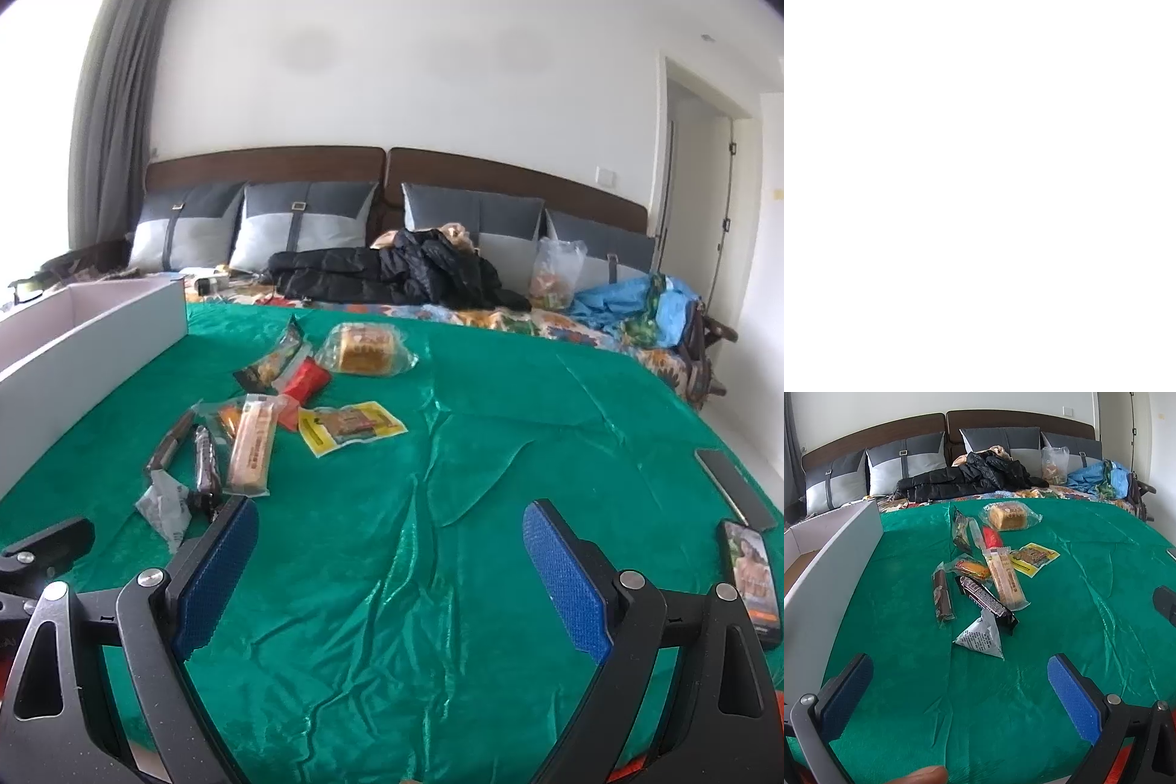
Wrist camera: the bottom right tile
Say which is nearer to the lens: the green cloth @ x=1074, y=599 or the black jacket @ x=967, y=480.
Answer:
the green cloth
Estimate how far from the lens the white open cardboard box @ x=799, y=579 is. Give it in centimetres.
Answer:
around 18 cm
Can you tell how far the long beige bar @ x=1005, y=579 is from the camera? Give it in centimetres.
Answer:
around 28 cm
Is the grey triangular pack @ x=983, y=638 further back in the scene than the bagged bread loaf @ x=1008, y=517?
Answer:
no
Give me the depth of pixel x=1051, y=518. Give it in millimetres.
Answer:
around 535 mm
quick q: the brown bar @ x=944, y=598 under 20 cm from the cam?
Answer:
no
